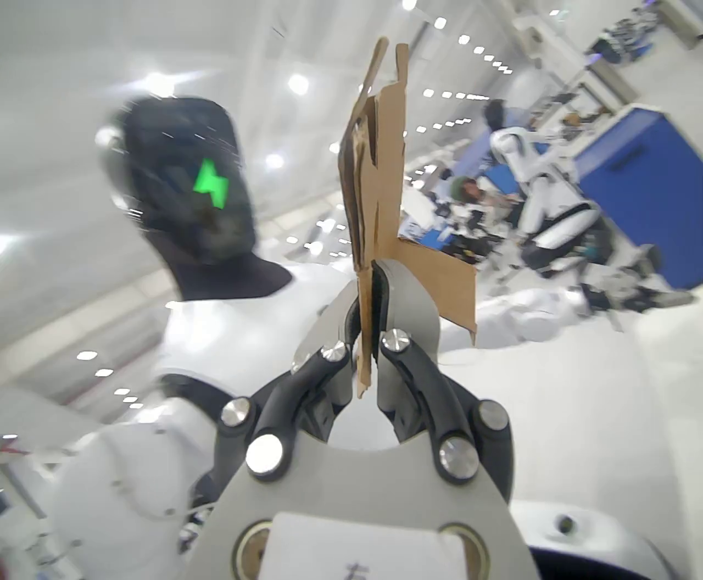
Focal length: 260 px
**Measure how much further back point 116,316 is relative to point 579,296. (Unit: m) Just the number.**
3.37

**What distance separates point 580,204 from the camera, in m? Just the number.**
2.27

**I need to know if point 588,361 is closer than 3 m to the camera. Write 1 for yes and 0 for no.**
1

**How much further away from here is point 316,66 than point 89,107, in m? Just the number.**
1.65

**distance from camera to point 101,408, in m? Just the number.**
3.94

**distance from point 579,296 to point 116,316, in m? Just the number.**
5.46

